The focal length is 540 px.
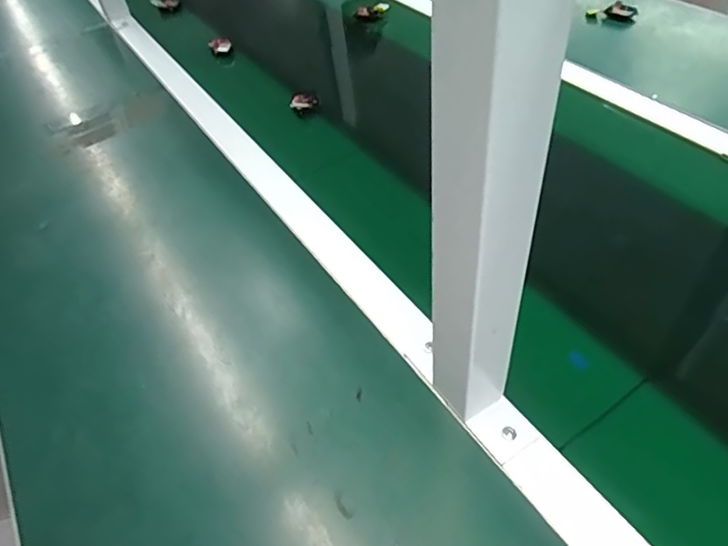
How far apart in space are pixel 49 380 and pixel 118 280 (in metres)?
0.116

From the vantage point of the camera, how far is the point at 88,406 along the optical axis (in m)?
0.441

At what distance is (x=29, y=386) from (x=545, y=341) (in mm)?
436

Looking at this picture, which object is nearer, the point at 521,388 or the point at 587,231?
the point at 521,388

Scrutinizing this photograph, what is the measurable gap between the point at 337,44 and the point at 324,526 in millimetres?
1123

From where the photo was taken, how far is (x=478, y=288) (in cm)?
29.3

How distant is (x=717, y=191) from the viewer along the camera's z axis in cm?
60.2

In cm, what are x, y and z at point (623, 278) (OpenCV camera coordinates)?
(37.0, 0.7, 75.4)

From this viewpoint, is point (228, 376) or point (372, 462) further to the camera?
point (228, 376)

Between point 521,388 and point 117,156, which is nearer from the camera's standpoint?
point 521,388

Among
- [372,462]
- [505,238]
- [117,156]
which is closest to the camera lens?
[505,238]

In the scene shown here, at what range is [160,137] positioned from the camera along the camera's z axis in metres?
0.711

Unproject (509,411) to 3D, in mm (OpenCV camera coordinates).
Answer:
(110, 104, 402)

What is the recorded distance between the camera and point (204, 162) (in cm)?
65.1

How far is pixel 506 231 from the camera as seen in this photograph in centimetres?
27.3

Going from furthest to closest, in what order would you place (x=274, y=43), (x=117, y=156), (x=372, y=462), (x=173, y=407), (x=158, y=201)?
(x=274, y=43)
(x=117, y=156)
(x=158, y=201)
(x=173, y=407)
(x=372, y=462)

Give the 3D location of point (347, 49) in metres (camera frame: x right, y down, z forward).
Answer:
(-0.037, -0.509, 1.229)

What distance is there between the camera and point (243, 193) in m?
0.612

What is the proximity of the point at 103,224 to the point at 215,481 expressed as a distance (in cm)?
33.9

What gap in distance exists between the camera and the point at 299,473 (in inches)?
15.47

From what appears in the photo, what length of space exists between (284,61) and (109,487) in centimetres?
146.9

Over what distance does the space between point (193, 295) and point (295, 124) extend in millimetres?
313

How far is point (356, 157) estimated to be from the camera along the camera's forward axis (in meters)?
0.642
